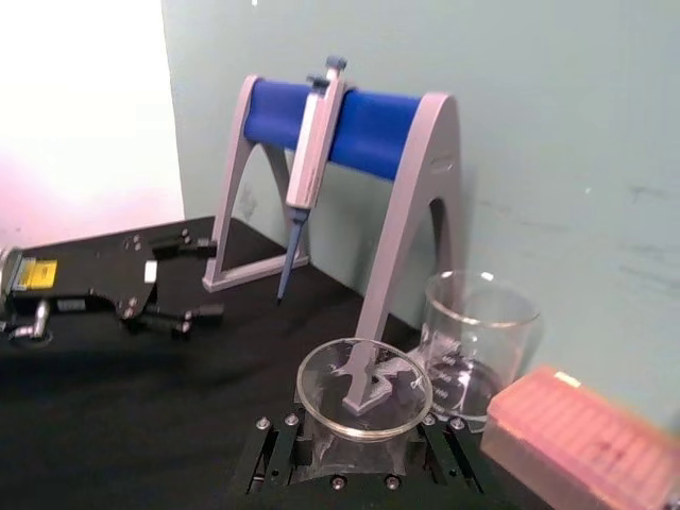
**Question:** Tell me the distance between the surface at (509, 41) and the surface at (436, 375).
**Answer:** 288 millimetres

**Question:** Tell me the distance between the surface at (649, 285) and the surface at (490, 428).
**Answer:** 163 millimetres

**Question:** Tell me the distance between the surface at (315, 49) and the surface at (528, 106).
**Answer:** 307 millimetres

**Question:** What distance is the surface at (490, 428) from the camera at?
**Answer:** 337 millimetres

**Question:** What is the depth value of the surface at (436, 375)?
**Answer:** 355 millimetres

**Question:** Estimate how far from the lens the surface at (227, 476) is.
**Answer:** 315 millimetres

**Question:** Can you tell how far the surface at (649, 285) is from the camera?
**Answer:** 309 millimetres

